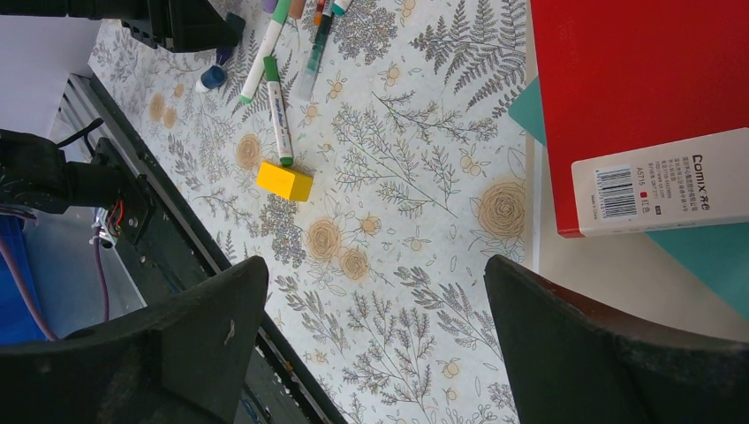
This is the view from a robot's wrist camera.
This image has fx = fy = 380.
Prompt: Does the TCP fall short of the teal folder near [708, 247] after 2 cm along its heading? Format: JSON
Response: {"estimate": true}

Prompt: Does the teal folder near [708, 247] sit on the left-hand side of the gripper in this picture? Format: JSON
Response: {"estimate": false}

